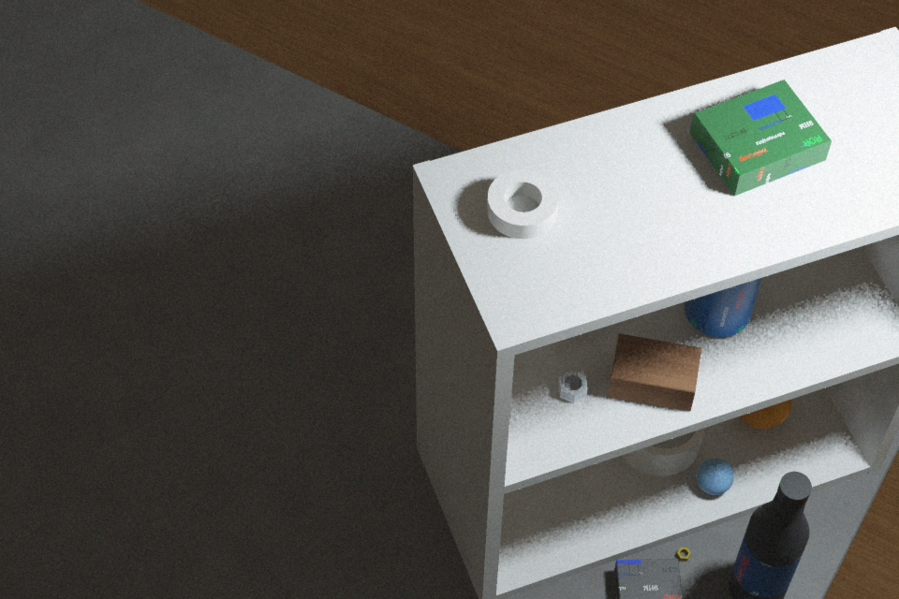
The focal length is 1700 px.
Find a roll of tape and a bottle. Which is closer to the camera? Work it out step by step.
Roll of tape: pixel (520, 220), depth ≈ 141.1 cm
Bottle: pixel (773, 543), depth ≈ 165.9 cm
Compare the depths: 141.1 < 165.9
Answer: roll of tape
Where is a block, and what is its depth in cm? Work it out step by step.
Location: (655, 372)
Endpoints: (613, 365), (697, 379)
Apparent span = √((697 - 613)² + (379 - 365)²) = 85 px
True span ≈ 7.9 cm
Depth = focal length · true span / apparent span = 1700 · 7.9 / 85 = 158.0 cm
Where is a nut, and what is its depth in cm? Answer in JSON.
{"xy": [575, 379], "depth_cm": 162.6}
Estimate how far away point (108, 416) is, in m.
1.907
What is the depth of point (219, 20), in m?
3.173
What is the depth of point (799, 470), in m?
1.859
